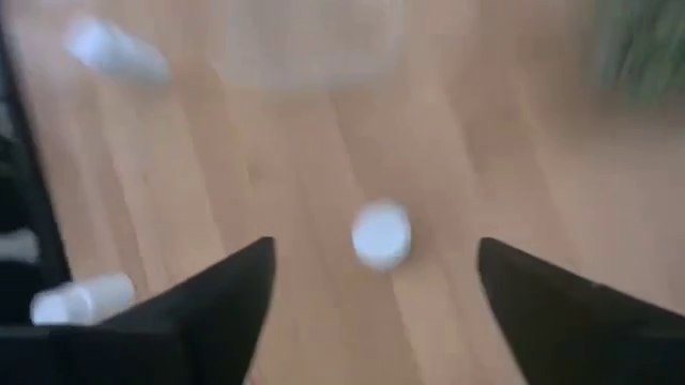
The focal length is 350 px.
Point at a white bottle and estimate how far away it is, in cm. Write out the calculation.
Location: (108, 49)
Edge pixels: (108, 75), (130, 35)
Size in pixels = √((130 - 108)² + (75 - 35)²) = 46 px
True size ≈ 4.0 cm
Distance = focal length × true size / size in pixels = 350 × 4.0 / 46 = 30.4 cm
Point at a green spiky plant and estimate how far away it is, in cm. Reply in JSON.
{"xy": [640, 25], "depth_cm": 17.6}
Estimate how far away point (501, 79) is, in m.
0.272
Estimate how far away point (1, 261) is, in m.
0.383
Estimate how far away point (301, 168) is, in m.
0.311
